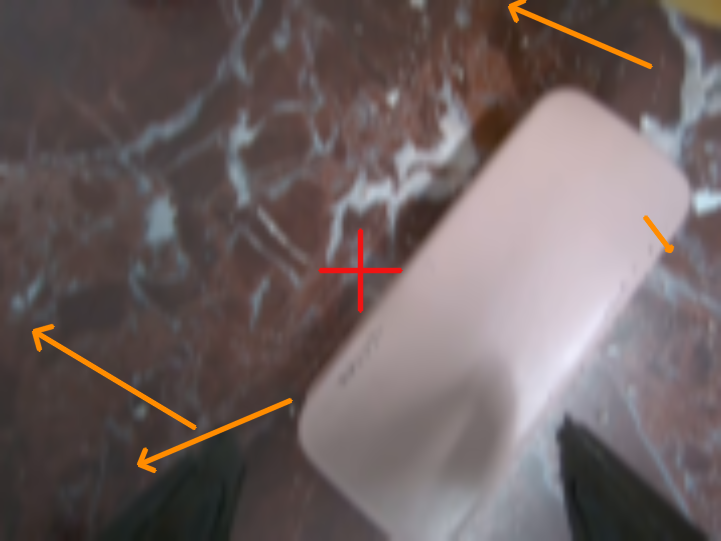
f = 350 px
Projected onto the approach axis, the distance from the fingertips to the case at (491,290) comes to 41 mm.
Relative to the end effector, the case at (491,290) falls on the right.
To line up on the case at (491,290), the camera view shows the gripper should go up.
